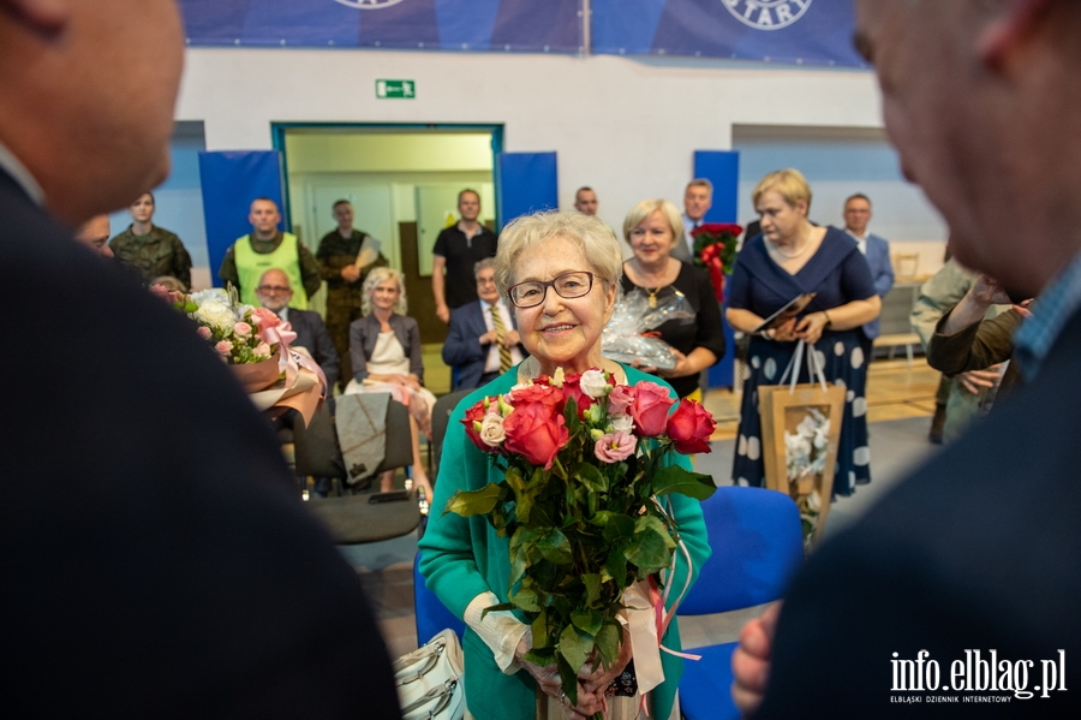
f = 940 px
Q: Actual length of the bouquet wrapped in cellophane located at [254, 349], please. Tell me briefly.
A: 0.41 m end to end.
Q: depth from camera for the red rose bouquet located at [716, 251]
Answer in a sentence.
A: The camera is 4.03 m from the red rose bouquet located at [716, 251].
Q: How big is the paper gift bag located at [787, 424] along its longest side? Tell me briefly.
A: Looks like 0.51 m.
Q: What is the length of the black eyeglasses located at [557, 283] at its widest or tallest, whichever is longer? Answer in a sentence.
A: It comes to about 0.14 m.
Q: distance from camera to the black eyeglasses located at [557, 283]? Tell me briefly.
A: Roughly 1.56 m.
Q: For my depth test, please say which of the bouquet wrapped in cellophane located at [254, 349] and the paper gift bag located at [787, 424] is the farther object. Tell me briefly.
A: The paper gift bag.
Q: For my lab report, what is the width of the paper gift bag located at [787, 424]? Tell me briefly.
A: About 0.21 m across.
